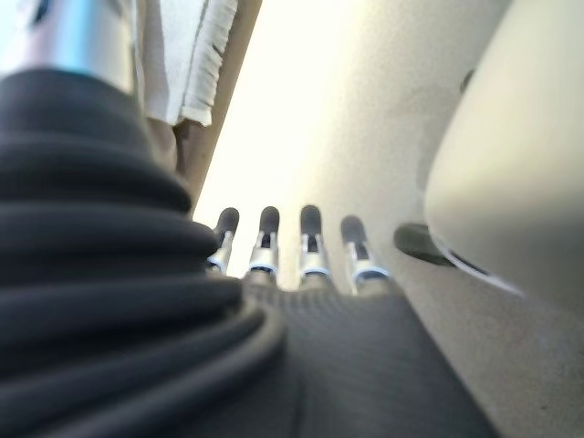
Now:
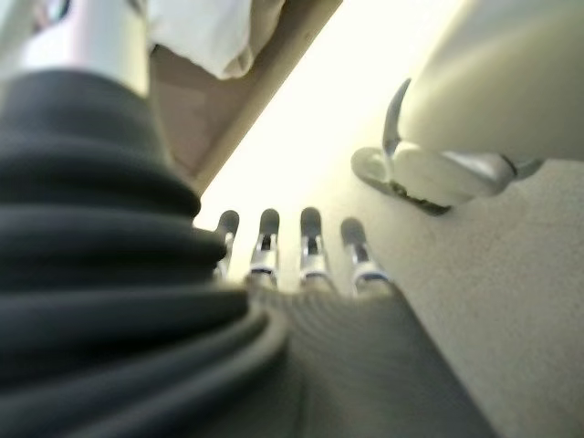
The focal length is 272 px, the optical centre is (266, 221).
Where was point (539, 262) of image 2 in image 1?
[442, 264]
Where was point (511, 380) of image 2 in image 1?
[473, 372]
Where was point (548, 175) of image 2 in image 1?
[416, 199]
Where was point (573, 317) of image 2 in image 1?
[491, 299]
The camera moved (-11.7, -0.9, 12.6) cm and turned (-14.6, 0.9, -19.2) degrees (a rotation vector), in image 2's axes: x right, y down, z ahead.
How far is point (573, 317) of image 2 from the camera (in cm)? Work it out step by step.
In image 1: (491, 299)
Lens distortion: too large to triangulate
Depth by eye ~ 39.3 cm
